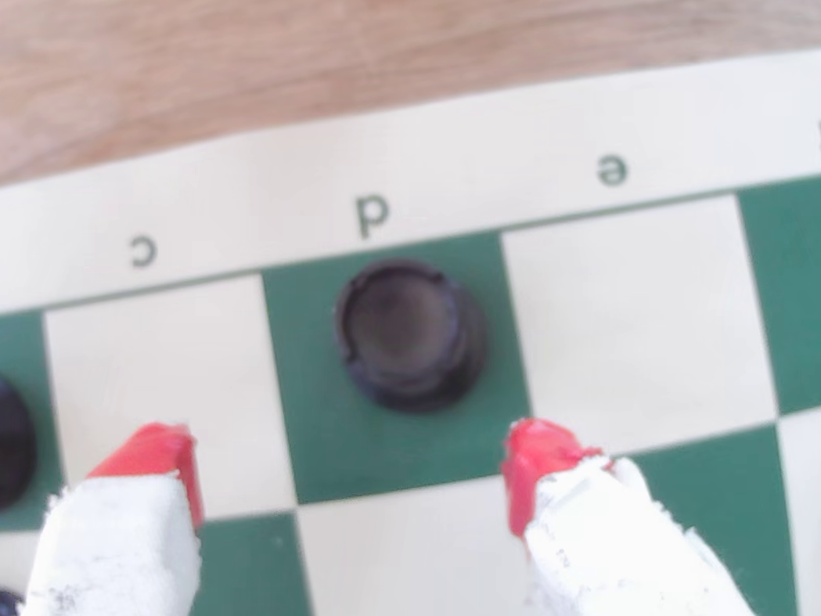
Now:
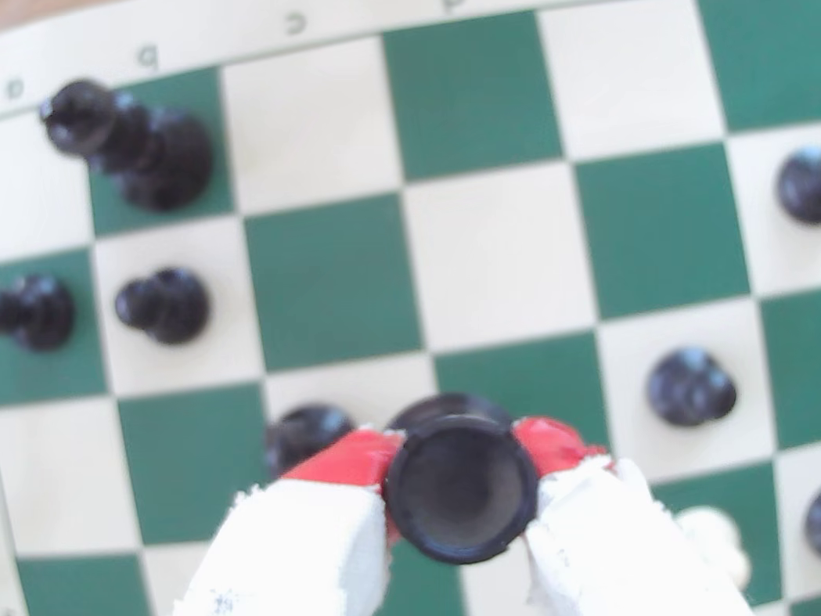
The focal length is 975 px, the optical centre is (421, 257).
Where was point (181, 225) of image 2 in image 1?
[4, 533]
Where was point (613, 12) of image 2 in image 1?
[617, 231]
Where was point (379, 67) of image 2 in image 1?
[262, 323]
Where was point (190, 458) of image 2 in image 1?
out of view
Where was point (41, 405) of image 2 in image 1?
out of view
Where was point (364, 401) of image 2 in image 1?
out of view
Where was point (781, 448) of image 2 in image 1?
out of view
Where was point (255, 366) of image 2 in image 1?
out of view
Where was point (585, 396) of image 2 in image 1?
out of view
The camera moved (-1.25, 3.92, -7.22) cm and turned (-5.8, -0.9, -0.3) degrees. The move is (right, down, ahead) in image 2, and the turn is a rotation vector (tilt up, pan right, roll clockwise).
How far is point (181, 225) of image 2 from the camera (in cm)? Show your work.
Match in image 1: (4, 533)
Lens distortion: too large to triangulate
Depth by eye ~ 22.1 cm
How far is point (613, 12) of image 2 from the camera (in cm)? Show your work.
Match in image 1: (617, 231)
Lens distortion: too large to triangulate
Depth by eye ~ 21.8 cm
